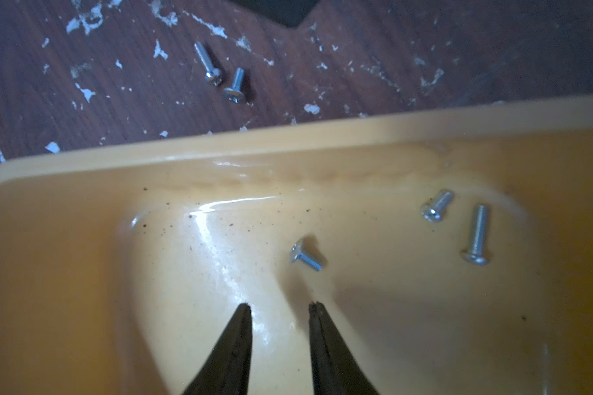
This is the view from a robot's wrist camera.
Question: How much lateral travel brings the tool tip in line with the short screw at <433, 210> (inches)? Digits only. Positive means right.
Answer: 3

Question: How far ahead along the tool axis is the short screw at <433, 210> from the TCP (inches)? Digits only.
Answer: 1

Question: Looking at this wrist-camera photo, should the end effector go up or down to be pointed right at the short screw at <433, 210>?
Answer: up

